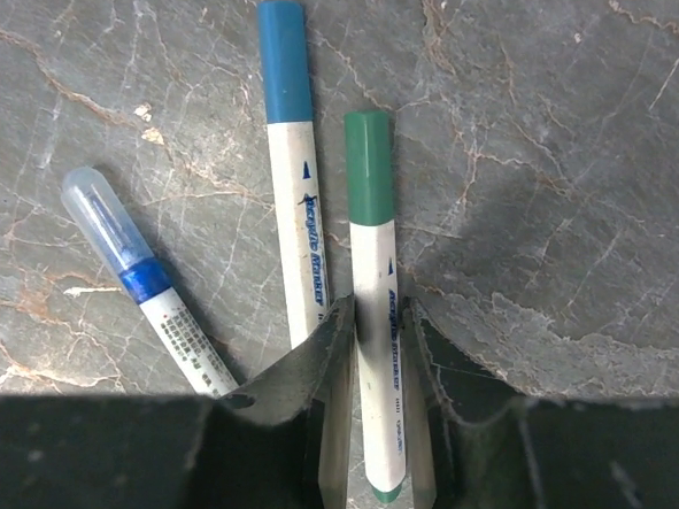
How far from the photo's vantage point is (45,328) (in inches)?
6.96

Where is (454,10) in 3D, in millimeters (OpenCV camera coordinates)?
(30, -64, 127)

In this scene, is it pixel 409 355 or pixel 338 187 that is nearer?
pixel 409 355

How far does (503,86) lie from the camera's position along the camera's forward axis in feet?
0.427

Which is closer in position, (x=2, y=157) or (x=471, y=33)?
(x=471, y=33)

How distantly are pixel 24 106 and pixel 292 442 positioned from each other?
15.4 cm

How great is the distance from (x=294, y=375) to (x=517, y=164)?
87 millimetres

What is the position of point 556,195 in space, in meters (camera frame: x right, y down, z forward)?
(0.061, -0.017, 0.135)

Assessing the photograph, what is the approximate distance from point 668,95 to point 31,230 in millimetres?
193

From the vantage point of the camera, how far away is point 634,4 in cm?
11.9

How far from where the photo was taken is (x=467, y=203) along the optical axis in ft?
0.460

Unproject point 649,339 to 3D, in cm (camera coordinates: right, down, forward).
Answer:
(9.3, 2.6, 14.1)

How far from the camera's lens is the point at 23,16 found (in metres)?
0.149

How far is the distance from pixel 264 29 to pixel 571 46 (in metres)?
0.080

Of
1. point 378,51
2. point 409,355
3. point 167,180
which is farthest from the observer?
point 167,180

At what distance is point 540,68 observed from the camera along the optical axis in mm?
127

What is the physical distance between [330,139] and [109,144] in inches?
2.64

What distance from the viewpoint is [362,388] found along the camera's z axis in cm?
15.2

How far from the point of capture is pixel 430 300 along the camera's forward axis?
0.150m

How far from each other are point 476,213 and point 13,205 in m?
0.145

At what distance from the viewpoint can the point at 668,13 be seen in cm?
11.8

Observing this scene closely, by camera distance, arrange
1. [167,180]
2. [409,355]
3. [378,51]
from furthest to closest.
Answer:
[167,180] → [378,51] → [409,355]
